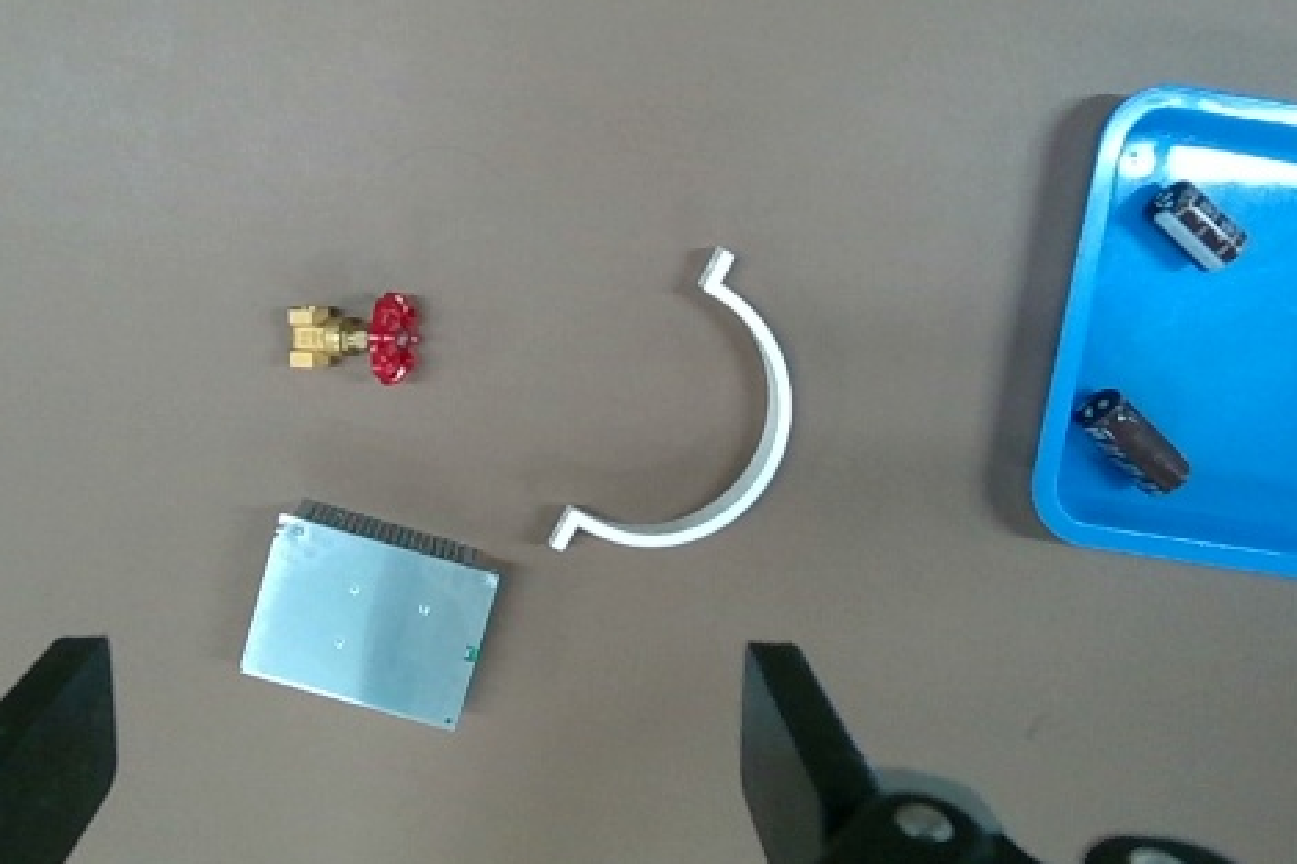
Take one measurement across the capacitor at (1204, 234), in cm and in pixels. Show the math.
Real size ≈ 5.4 cm
Edge pixels: (1161, 191), (1231, 261)
Size in pixels = √((1231 - 1161)² + (261 - 191)²) = 99 px
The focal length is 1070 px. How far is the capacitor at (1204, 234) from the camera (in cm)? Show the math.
Depth = focal length × real size / size in pixels = 1070 × 5.4 / 99 = 58.4 cm
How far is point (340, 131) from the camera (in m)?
0.62
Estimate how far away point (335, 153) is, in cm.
62.4
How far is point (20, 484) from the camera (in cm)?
64.6
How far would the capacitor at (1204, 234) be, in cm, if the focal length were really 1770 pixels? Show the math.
Depth = focal length × real size / size in pixels = 1770 × 5.4 / 99 = 96.5 cm
